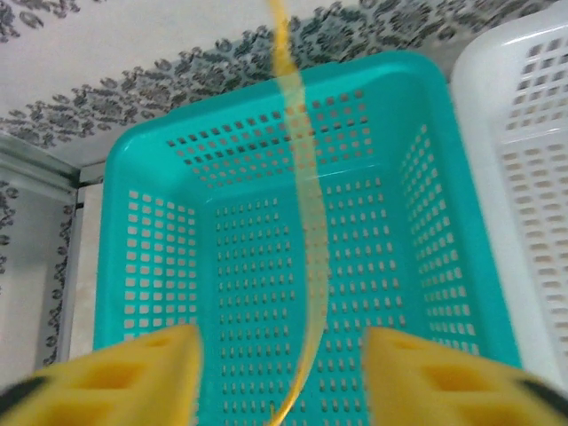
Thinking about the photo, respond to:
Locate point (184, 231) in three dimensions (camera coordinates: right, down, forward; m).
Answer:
(-0.091, 0.015, 0.337)

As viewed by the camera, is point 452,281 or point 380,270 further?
point 380,270

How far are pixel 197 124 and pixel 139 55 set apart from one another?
0.086 meters

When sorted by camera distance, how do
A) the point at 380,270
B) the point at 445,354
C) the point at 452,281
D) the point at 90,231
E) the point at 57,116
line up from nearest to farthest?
the point at 445,354 < the point at 452,281 < the point at 380,270 < the point at 57,116 < the point at 90,231

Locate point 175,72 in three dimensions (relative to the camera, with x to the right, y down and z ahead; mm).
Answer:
(-94, -131, 317)

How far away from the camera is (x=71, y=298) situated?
42.3cm

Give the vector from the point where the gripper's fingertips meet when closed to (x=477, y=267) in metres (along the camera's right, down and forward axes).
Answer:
(0.105, -0.007, 0.090)

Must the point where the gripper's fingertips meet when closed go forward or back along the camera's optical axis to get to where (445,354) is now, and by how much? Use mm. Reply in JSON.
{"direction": "back", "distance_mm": 20}

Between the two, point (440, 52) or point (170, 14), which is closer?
point (170, 14)

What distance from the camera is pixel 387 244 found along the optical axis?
29.7cm

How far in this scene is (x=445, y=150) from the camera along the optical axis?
204 mm

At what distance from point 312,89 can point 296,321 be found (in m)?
0.193

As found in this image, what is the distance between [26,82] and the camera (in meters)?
0.316

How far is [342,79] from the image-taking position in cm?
23.9

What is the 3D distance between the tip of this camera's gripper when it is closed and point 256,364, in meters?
0.237

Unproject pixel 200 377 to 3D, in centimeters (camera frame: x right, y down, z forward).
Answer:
(-7.0, 14.6, 31.3)

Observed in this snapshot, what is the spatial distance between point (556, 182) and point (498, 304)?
0.154m

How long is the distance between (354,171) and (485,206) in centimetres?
14.3

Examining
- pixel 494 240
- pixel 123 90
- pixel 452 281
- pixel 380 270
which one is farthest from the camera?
pixel 123 90

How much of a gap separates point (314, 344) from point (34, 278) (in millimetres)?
369

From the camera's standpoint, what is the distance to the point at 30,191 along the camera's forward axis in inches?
17.51

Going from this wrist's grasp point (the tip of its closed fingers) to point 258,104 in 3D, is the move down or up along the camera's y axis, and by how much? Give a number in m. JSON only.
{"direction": "up", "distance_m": 0.117}

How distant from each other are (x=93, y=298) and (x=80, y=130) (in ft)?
0.630

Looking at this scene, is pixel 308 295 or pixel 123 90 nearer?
pixel 308 295

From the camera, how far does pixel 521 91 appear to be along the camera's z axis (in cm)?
24.4

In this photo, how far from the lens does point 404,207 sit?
0.294 meters

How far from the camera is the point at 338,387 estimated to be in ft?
0.925
